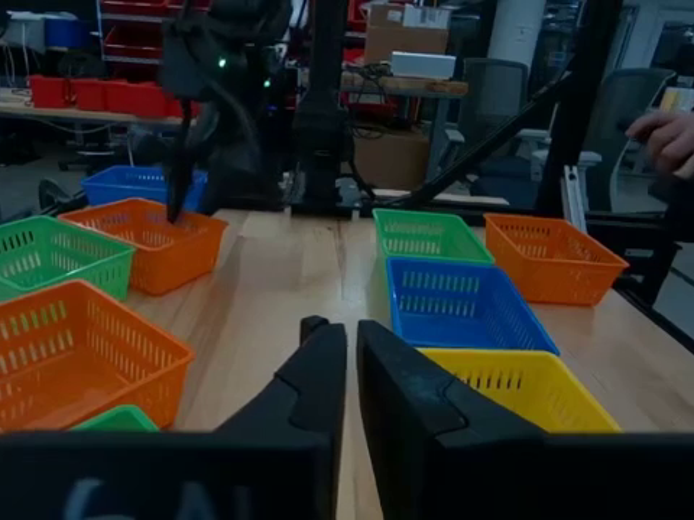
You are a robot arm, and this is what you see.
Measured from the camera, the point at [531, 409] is 13 in away.
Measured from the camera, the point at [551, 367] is 12 in away.
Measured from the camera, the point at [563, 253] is 25 in away.
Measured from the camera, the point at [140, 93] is 76 in away.
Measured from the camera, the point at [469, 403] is 3 in away.
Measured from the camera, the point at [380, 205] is 31 in away.
